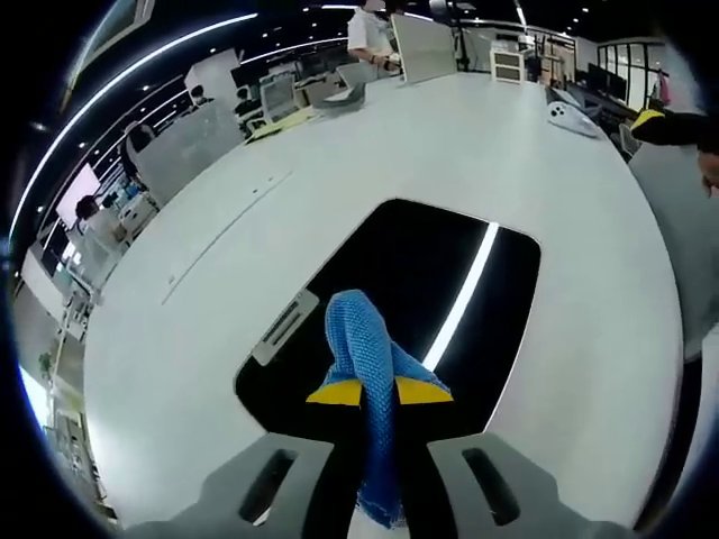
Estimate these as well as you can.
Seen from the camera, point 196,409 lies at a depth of 0.138 m.
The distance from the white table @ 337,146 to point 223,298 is 0.324 m.
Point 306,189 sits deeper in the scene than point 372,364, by 0.195 m.
